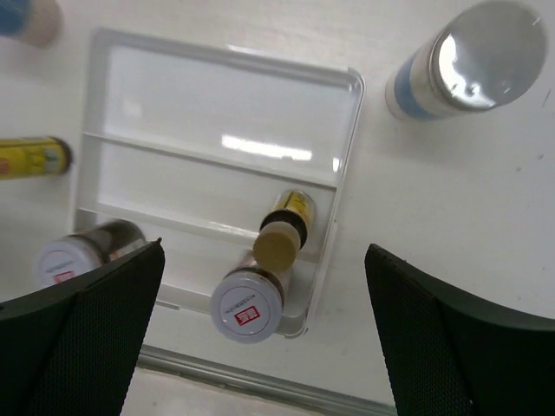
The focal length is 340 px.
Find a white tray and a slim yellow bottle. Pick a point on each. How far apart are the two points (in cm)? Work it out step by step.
White tray: at (199, 133), depth ≈ 35.9 cm
Slim yellow bottle: at (28, 156), depth ≈ 32.7 cm
Offset across the image ≈ 16.3 cm
Depth offset = 35.9 - 32.7 = 3.2 cm
Straight-line distance = √(offset across the image² + depth offset²) = √(16.3² + 3.2²) = 16.6 cm
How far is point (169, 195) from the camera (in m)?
0.38
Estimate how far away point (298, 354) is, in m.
0.41
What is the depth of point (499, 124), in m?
0.33
